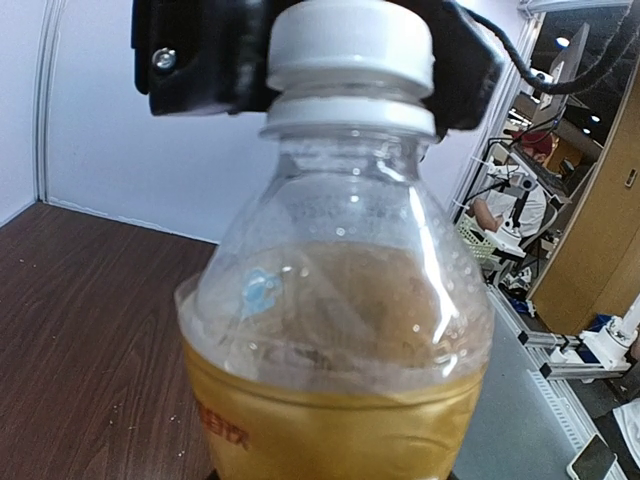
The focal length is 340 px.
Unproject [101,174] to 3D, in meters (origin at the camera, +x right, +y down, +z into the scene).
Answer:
(-0.523, -0.174, 0.641)

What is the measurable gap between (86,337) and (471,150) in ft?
2.685

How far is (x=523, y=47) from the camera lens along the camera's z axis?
570 mm

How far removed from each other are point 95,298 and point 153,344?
0.138 meters

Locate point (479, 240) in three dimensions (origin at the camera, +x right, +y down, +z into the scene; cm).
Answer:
(51.8, -3.3, 107.7)

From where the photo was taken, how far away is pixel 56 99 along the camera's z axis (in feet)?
1.780

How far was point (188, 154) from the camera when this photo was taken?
0.647 metres

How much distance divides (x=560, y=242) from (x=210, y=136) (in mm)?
3033

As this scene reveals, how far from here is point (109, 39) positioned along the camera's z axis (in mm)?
506

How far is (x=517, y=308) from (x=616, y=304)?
0.877 metres

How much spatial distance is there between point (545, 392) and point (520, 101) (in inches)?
25.44

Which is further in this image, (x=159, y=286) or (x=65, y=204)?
(x=65, y=204)

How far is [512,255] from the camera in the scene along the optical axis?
123.5 cm

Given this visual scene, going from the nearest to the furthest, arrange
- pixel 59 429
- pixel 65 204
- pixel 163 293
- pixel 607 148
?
pixel 59 429
pixel 163 293
pixel 65 204
pixel 607 148

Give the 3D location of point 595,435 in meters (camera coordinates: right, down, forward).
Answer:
(0.542, 0.376, 0.461)

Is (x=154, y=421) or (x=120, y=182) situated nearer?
(x=154, y=421)

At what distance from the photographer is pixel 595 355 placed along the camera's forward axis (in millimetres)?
693

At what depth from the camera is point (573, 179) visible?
2725 mm

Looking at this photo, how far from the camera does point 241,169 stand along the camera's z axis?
0.676 m

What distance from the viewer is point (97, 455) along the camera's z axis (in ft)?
0.840

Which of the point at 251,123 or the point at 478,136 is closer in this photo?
the point at 251,123

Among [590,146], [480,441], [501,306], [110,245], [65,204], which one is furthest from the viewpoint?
[590,146]

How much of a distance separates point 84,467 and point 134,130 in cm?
62.9
